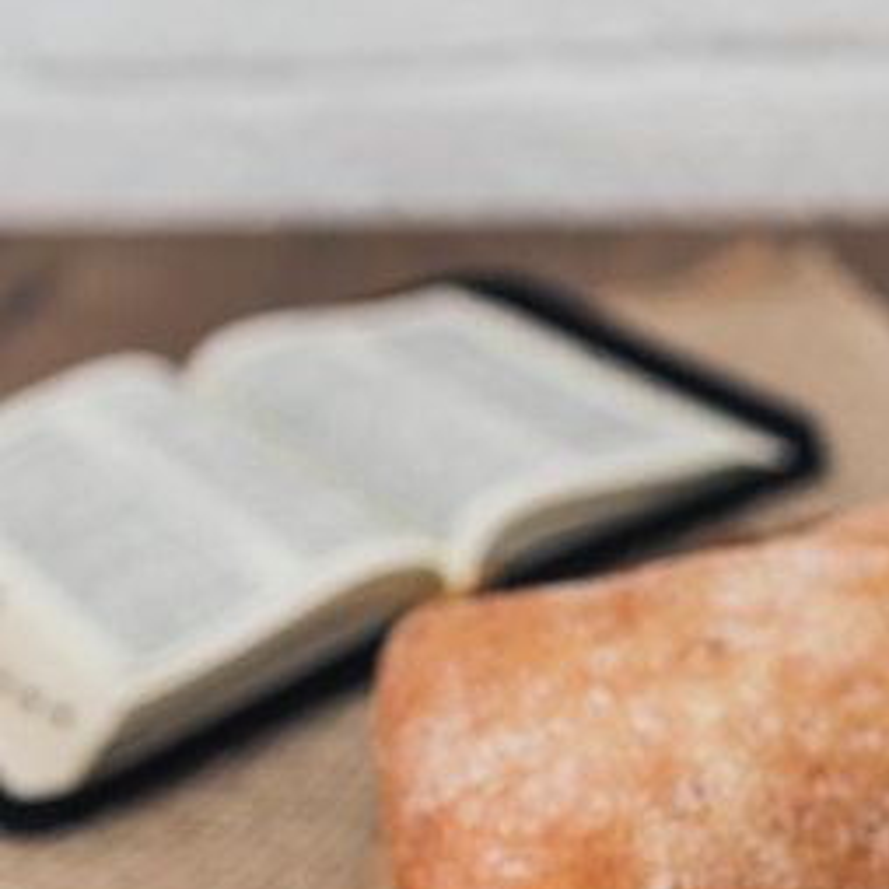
checking depth order, the book page at (463, 414) or the loaf of bread at (656, 782) nearer the camera? -> The loaf of bread.
Between the surface at (764, 768) and the surface at (505, 120), which is nearer the lens? -> The surface at (764, 768).
Out of the surface at (635, 845) and the surface at (337, 274), which one is the farther away? -> The surface at (337, 274).
